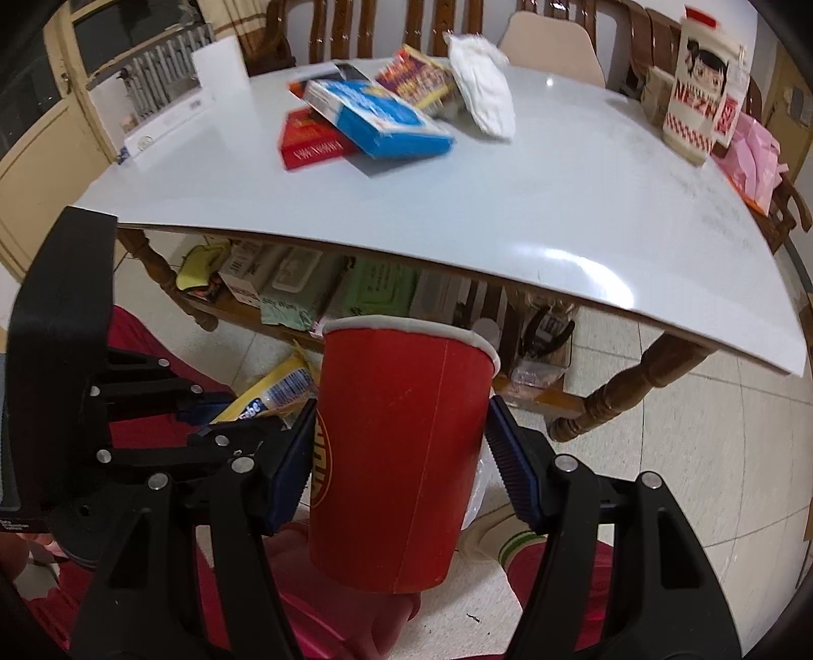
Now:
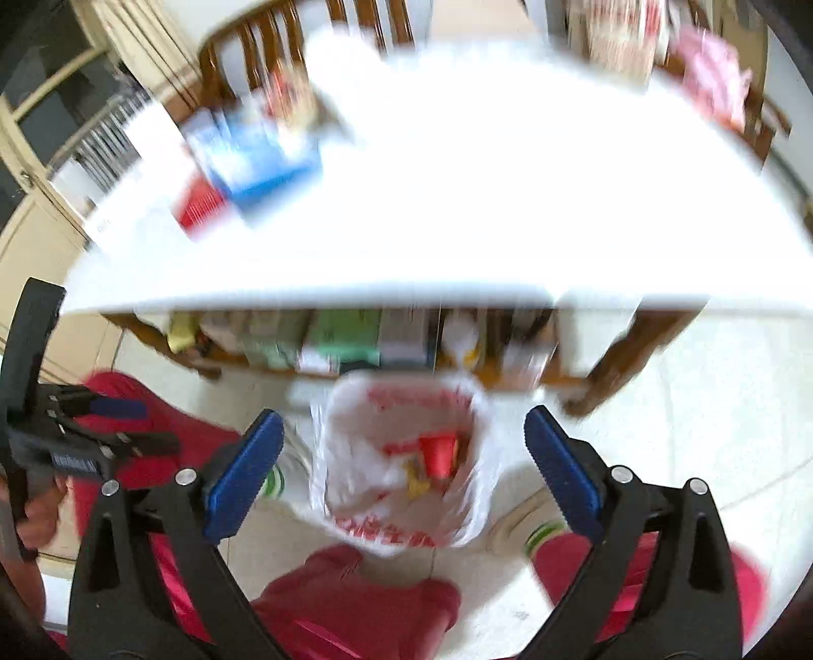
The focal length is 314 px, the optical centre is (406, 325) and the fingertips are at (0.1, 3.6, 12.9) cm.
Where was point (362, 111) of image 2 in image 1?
[503, 116]
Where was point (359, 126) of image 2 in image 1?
[500, 127]
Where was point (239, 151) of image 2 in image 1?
[378, 107]
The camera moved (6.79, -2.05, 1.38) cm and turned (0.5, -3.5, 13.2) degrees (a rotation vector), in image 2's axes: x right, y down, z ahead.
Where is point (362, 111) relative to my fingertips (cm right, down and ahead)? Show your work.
Same point in image 1: (503, 116)
Lens distortion: too large to triangulate
Estimated depth: about 16.7 cm
Right of the camera: about -2.9 cm
Down from the camera: about -14.0 cm
From the fingertips = (right, down, depth) - fingertips = (-2.9, -14.0, 16.7) - (0.1, 3.6, 12.9) = (-3.0, -17.6, 3.8) cm
Would the fingertips close on that exact spot? no
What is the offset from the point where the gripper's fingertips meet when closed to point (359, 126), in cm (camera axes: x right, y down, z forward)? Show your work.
Same point in image 1: (500, 127)
Lens distortion: too large to triangulate
Estimated depth: about 17.4 cm
Right of the camera: about -3.1 cm
Down from the camera: about -13.2 cm
From the fingertips = (right, down, depth) - fingertips = (-3.1, -13.2, 17.4) - (0.1, 3.6, 12.9) = (-3.2, -16.8, 4.5) cm
Would the fingertips close on that exact spot? no
